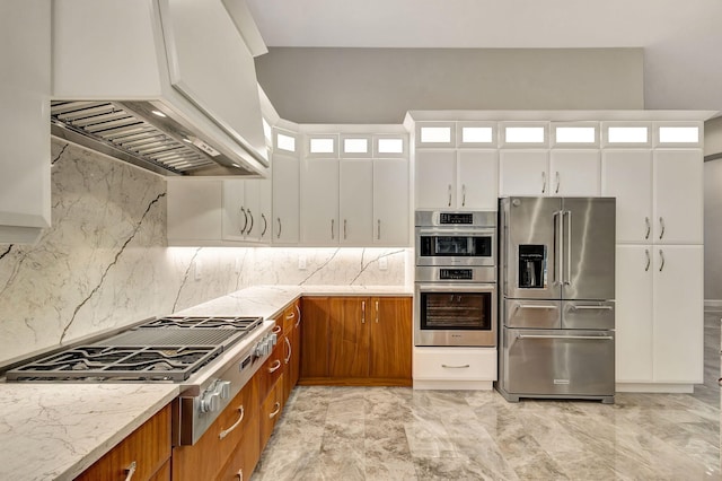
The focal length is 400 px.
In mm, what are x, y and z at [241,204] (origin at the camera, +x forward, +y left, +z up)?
(3049, 906, 271)

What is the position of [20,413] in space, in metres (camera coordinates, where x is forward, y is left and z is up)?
(1.03, 0.87, -0.44)

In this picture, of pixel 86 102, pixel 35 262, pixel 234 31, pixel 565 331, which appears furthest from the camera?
pixel 565 331

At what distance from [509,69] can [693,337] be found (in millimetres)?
3196

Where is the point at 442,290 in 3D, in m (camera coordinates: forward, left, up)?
(3.66, -0.75, -0.46)

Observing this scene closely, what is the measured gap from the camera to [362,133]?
4.06 metres

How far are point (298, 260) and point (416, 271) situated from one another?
141 centimetres

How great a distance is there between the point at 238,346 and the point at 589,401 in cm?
322

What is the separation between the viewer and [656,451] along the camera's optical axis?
2648mm

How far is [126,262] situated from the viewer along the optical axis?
2.08 meters

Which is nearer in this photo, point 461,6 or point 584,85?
point 461,6

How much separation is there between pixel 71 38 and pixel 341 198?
9.91ft

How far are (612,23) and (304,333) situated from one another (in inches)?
166

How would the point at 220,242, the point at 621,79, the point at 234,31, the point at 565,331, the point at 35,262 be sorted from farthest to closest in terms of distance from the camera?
the point at 621,79, the point at 565,331, the point at 220,242, the point at 234,31, the point at 35,262

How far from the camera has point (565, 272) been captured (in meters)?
3.50

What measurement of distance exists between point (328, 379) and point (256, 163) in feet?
7.88

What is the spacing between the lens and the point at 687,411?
3.30 metres

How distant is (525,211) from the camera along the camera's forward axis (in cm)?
352

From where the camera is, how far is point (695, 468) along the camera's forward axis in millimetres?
2451

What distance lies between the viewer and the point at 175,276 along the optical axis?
260cm

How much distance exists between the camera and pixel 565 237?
11.5 ft

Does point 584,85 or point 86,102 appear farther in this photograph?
point 584,85

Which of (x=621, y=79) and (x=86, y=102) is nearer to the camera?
(x=86, y=102)
